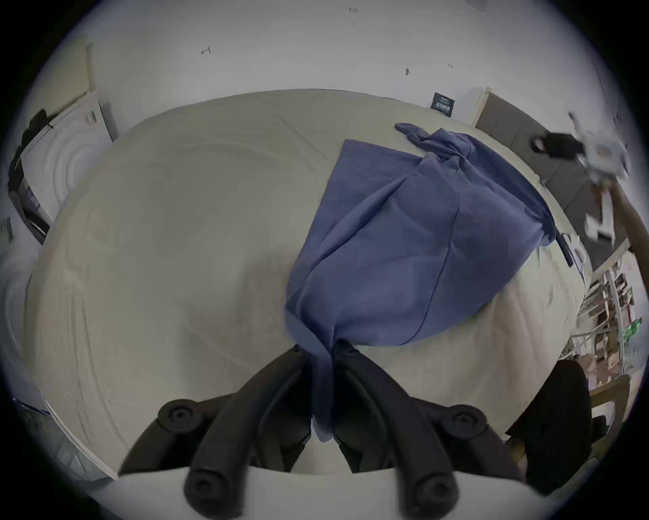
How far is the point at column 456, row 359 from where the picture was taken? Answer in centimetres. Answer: 12.6 centimetres, roughly.
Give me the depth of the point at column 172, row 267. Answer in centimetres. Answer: Looks like 14.0 centimetres.
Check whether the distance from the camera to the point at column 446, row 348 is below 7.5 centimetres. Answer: Nope
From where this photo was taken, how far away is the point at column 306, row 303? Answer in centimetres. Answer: Estimated at 12.9 centimetres.
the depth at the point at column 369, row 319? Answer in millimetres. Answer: It's about 134 millimetres away.
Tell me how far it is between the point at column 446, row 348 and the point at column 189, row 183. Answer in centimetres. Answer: They're about 34.1 centimetres apart.
